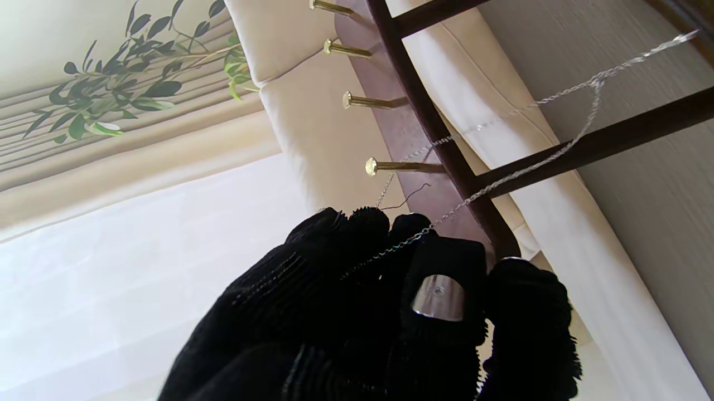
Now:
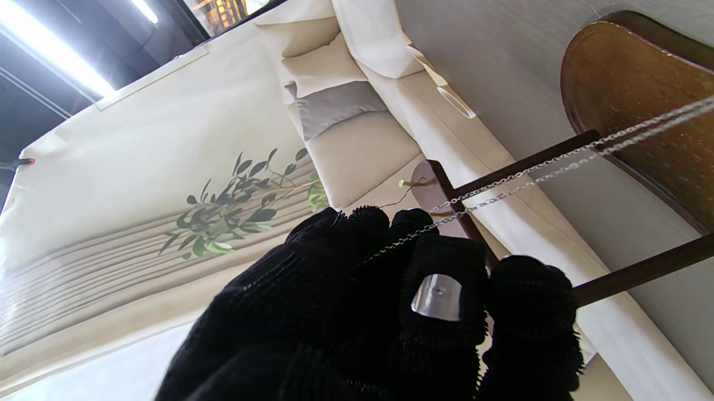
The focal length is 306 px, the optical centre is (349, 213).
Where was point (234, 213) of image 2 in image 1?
[125, 85]
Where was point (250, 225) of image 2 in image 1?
[146, 102]
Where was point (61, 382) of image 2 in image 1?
out of view
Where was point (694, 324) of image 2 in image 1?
[663, 220]
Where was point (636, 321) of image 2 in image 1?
[592, 218]
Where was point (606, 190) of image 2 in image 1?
[601, 44]
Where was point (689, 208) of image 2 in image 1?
out of view
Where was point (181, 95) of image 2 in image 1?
out of view
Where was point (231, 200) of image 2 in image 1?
[123, 69]
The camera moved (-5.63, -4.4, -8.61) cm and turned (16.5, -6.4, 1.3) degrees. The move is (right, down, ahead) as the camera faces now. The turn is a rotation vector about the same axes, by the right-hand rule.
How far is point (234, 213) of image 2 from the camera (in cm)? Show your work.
Match in image 1: (125, 85)
Lens distortion: small
With the camera's turn undone = (125, 85) rotated by (-16.5, 6.4, -1.3) degrees = (185, 189)
Parallax in x = 185 - 234 = -49 px
Pixels from centre = 185 - 349 = -164 px
Depth = (focal length * move right - pixels from centre * move ahead) / parallax = (306 * (-5.63) - (-164) * (-8.61)) / (-49) = (-1722.78 - 1412.04) / (-49) = -3134.82 / (-49) = 64.0 cm
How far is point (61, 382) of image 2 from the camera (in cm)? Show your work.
Match in image 1: out of view, so can't triangulate
Depth ~ 45.6 cm
